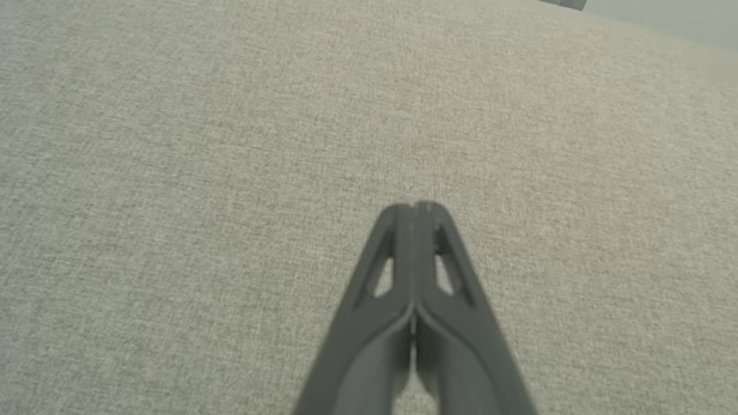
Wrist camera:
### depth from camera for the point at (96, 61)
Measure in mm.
It's 269mm away.

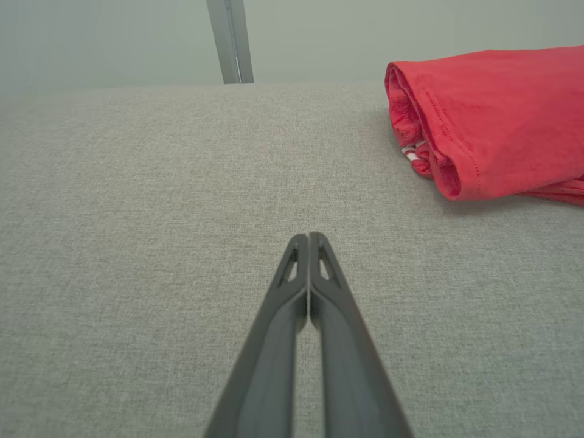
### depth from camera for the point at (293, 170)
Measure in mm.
It's 245mm away.

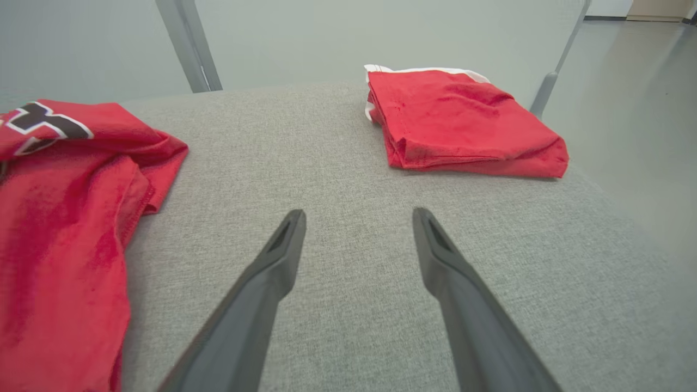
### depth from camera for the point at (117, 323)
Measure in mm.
It's 137mm away.

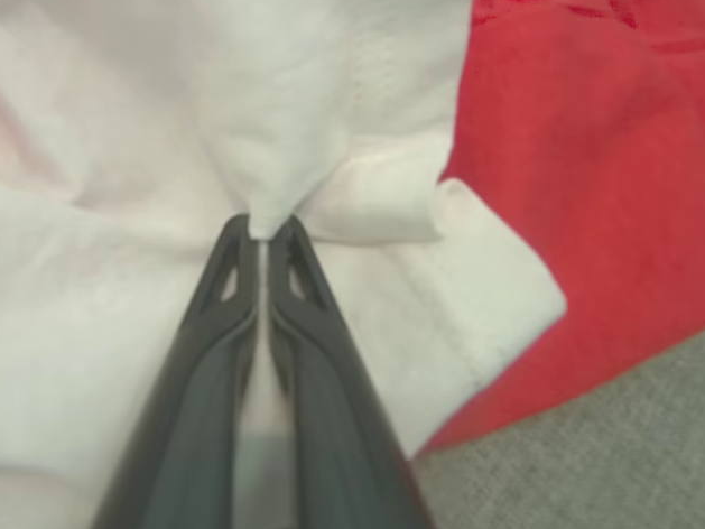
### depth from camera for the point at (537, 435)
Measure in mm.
It's 111mm away.

